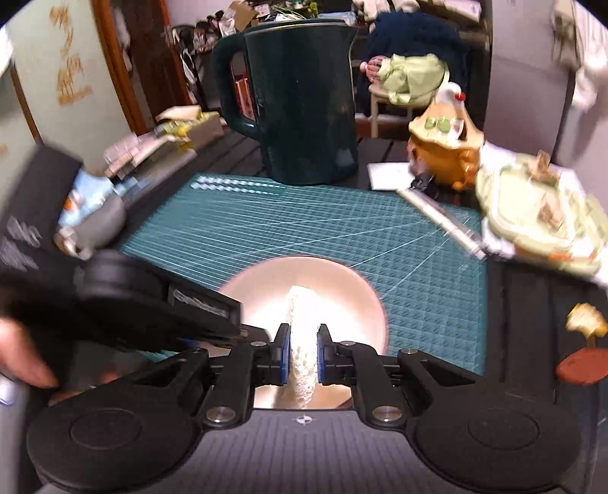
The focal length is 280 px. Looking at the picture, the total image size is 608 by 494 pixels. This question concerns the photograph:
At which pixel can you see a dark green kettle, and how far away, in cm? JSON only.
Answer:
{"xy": [300, 103], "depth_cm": 31.7}

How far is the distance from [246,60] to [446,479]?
41.3 centimetres

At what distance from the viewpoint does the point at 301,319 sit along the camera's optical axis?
12.4 centimetres

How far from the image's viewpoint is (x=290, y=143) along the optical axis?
14.08 inches

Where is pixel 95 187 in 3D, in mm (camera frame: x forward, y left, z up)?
(333, 324, 119)

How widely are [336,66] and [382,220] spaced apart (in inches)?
8.08

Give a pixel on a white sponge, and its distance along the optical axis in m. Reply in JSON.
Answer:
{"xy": [302, 322], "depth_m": 0.123}

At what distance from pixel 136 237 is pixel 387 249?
0.349 meters

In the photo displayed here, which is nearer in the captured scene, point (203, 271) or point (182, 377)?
point (182, 377)

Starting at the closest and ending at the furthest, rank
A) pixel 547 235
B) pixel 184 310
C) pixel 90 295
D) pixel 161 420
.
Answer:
pixel 161 420 < pixel 90 295 < pixel 184 310 < pixel 547 235

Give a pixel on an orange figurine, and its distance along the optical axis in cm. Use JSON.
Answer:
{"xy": [444, 148], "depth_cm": 30.1}

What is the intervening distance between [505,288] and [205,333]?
10.56 inches

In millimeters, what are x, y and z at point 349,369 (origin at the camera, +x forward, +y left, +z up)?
(87, -14, -34)

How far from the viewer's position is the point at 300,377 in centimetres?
11.2

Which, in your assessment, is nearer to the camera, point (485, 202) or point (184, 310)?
point (184, 310)

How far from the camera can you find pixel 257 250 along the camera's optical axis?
31.2 cm

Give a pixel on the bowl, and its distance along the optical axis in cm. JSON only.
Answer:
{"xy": [342, 288], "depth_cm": 18.5}

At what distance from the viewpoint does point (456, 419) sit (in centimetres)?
4.8

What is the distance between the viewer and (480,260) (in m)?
0.256

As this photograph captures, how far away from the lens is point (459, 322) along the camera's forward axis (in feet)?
0.705

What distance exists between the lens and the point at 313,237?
0.314m
